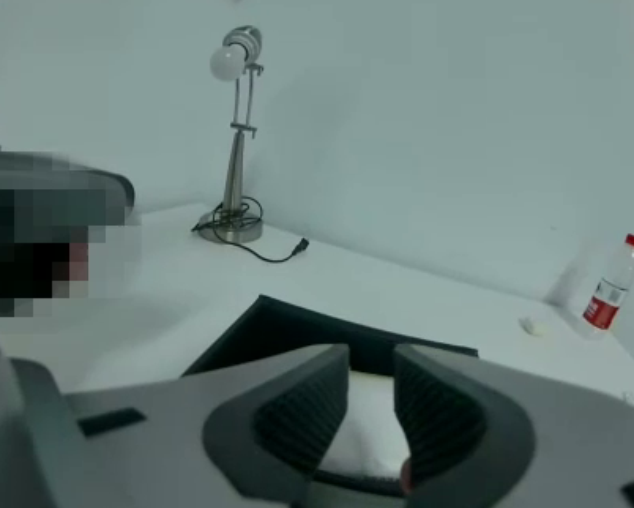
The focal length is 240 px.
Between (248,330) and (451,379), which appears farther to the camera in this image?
(248,330)

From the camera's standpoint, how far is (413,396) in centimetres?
9.1

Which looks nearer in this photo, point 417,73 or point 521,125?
point 521,125

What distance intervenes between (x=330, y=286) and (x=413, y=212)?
0.840 feet

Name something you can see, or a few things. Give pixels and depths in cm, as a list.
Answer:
- tissue [358,434]: 19.4 cm
- container [270,321]: 21.9 cm

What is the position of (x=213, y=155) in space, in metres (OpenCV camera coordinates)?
(-0.346, -0.310, 0.729)

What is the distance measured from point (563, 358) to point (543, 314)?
5.83 inches

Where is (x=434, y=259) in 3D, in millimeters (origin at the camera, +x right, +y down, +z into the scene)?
(271, 17, 510)

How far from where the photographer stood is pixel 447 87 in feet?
1.238

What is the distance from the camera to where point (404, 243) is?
1.742 ft

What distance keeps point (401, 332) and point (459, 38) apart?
0.599 meters

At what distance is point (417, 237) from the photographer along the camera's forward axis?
1.683 ft

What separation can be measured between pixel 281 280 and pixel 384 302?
183 millimetres

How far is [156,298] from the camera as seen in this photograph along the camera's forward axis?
1.099ft

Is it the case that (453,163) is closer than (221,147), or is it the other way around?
(453,163)

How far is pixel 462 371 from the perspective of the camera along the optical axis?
0.073 metres

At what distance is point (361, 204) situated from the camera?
21.61 inches

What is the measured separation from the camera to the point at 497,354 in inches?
11.04
